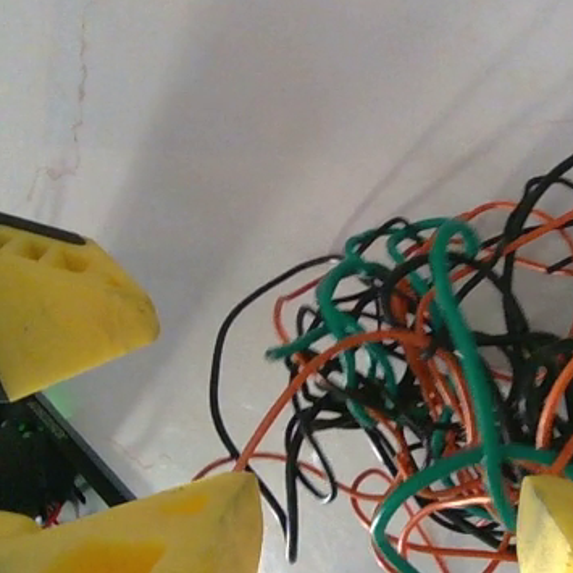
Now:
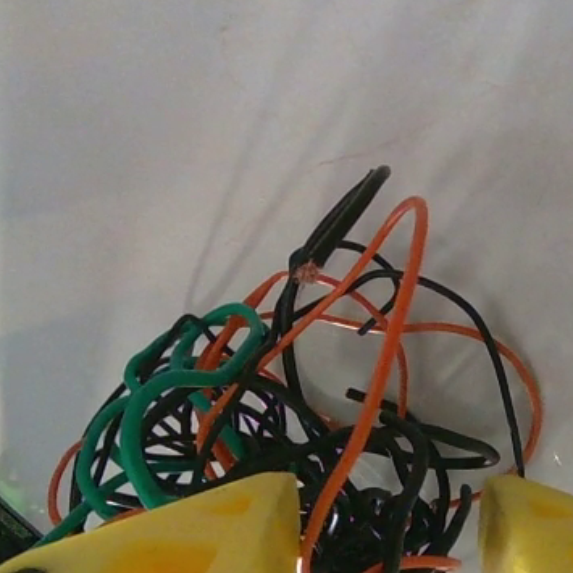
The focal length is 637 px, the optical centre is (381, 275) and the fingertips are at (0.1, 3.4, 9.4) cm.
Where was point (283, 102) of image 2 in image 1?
[516, 62]
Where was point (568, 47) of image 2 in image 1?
out of view
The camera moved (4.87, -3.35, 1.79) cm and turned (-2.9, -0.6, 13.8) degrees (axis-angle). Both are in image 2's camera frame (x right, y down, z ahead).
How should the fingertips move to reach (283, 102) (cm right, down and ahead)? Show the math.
Same point in image 1: (516, 62)
Lens distortion: small
With the camera's turn undone = (516, 62) rotated by (2.9, 0.6, -13.8) degrees = (466, -2)
Disparity in x = 466 - 283 = 183 px
Pixels from centre = 466 - 381 = 85 px
Depth = (focal length · move right - pixels from centre · move ahead) / disparity = (637 · 4.87 - 85 · 1.79) / 183 = (3102.19 - 152.15) / 183 = 2950.04 / 183 = 16.1 cm
Right of the camera = (x - centre x) · depth / focal length = (283 - 381) · 16.1 / 637 = -2.5 cm
Down from the camera = (y - centre y) · depth / focal length = (102 - 275) · 16.1 / 637 = -4.4 cm
Offset = (right, down, depth) - fingertips = (-2.5, -4.4, 16.1) - (0.1, 3.4, 9.4) = (-2.6, -7.8, 6.7) cm
Between the fingers? no
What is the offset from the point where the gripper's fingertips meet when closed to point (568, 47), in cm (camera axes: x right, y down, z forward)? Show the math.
Same point in image 1: out of view, so can't triangulate
Depth ≈ 11.4 cm
Right of the camera = (x - centre x) · depth / focal length = (568 - 381) · 11.4 / 637 = 3.3 cm
Down from the camera = (y - centre y) · depth / focal length = (47 - 275) · 11.4 / 637 = -4.1 cm
Offset = (right, down, depth) - fingertips = (3.3, -4.1, 11.4) - (0.1, 3.4, 9.4) = (3.2, -7.5, 2.0) cm
Between the fingers? no
